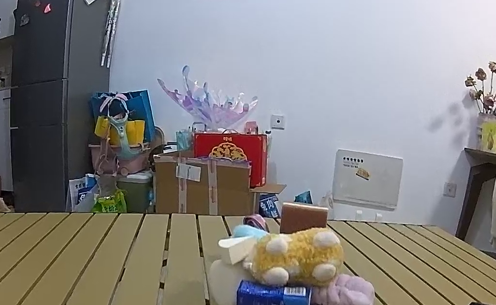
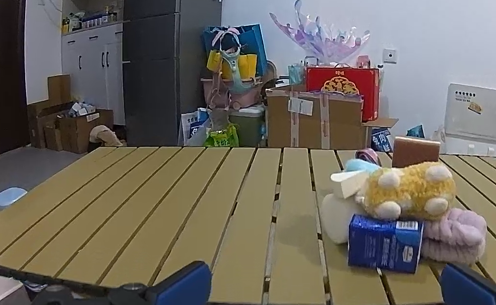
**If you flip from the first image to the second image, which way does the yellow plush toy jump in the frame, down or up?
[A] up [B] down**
A

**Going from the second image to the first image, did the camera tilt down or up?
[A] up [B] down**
A

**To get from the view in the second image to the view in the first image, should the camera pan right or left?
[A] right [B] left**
A

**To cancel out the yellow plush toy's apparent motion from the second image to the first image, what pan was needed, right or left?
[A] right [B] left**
B

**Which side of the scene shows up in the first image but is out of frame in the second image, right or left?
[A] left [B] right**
B

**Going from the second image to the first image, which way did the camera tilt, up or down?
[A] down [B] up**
B

